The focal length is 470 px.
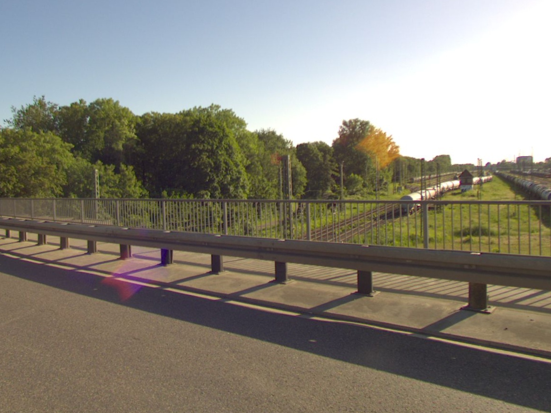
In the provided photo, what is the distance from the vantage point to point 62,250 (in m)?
11.0

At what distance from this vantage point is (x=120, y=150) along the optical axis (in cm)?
7397

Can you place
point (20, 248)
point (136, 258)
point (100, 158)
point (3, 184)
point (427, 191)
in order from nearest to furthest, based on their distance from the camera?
point (136, 258) < point (20, 248) < point (3, 184) < point (427, 191) < point (100, 158)

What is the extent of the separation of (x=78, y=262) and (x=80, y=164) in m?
58.4

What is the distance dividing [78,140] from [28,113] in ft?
32.8

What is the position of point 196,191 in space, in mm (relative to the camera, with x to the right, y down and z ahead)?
(-13263, -2366, 77946)

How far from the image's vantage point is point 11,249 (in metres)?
11.8

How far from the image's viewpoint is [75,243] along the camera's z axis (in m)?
12.1

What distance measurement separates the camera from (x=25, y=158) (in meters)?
54.2

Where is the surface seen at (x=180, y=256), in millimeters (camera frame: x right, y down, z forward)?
(-1945, 999, 9476)

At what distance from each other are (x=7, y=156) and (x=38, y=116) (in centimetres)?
2095

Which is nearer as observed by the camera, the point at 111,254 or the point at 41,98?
the point at 111,254

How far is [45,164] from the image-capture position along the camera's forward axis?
55338 mm

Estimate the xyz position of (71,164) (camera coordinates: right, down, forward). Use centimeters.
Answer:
(-2807, -553, 6173)

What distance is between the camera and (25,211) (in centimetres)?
1938

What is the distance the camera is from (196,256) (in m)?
9.51

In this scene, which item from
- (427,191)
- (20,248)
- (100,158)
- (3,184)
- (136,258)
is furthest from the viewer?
(100,158)

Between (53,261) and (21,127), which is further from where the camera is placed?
(21,127)

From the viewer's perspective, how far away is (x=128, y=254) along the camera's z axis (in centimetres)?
947

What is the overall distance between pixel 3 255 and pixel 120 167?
6627 centimetres

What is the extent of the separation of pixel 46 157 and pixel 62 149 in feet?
9.50

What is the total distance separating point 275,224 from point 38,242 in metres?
6.44

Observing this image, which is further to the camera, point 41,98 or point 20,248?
point 41,98
